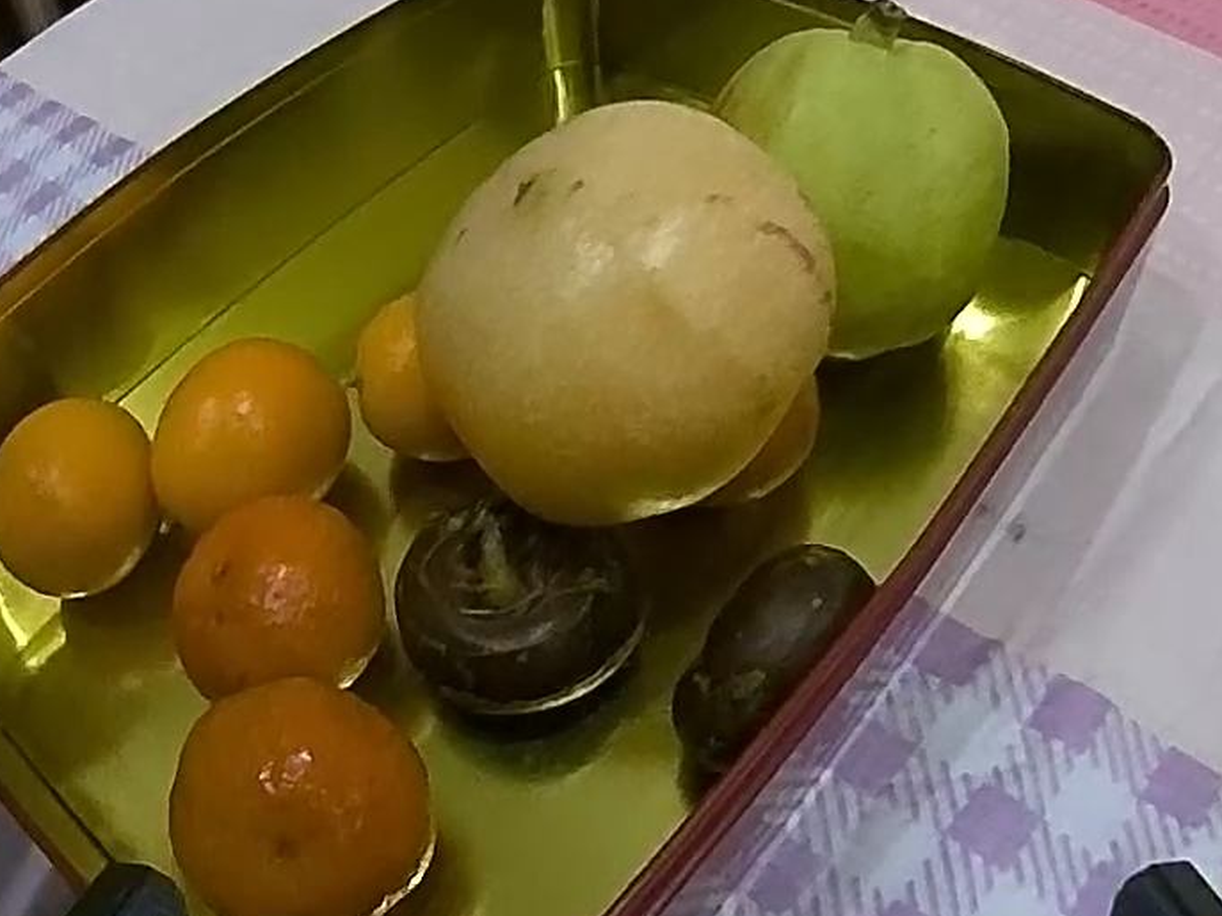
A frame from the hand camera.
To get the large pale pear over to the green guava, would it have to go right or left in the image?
right
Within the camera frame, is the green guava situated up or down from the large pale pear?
up
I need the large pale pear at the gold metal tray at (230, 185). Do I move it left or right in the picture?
left
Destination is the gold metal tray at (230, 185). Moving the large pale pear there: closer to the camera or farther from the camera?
farther
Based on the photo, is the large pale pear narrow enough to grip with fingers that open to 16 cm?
yep
